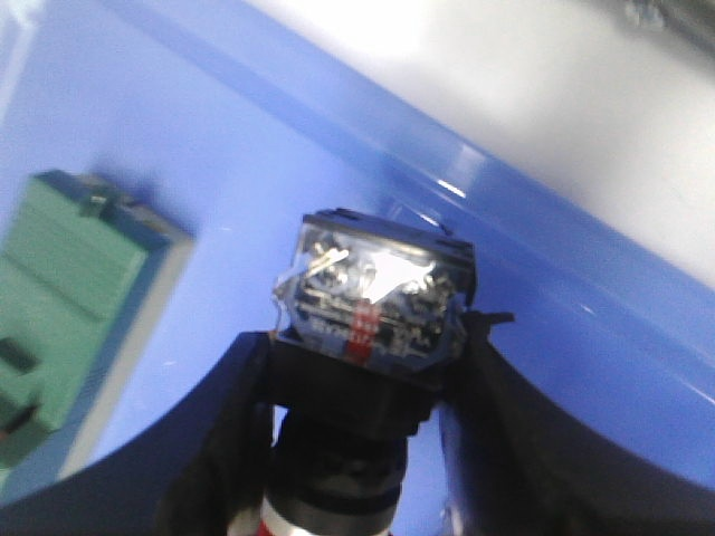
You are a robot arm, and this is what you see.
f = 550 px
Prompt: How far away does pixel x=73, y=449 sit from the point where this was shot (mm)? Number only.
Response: 199

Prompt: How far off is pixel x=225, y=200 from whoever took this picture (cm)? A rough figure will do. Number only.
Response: 18

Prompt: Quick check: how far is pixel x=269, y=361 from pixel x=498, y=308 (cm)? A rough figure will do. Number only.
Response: 8

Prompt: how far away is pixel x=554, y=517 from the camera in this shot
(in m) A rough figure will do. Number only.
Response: 0.06

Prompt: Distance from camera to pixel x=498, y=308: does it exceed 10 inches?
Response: Nope.

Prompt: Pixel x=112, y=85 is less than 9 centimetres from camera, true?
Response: Nope.

